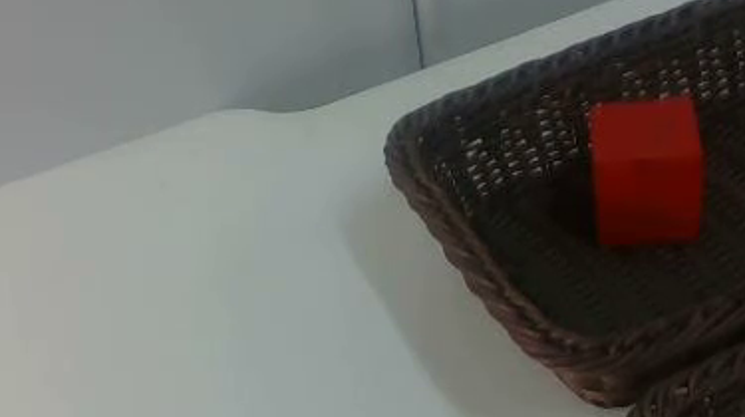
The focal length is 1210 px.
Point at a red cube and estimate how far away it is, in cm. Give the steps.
Location: (644, 143)
Opposite edges: (642, 101), (653, 244)
Size in pixels = √((653 - 642)² + (244 - 101)²) = 143 px
True size ≈ 6.8 cm
Distance = focal length · true size / size in pixels = 1210 · 6.8 / 143 = 57.5 cm
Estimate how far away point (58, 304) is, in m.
0.63
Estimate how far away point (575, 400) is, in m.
0.56
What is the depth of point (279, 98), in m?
0.74
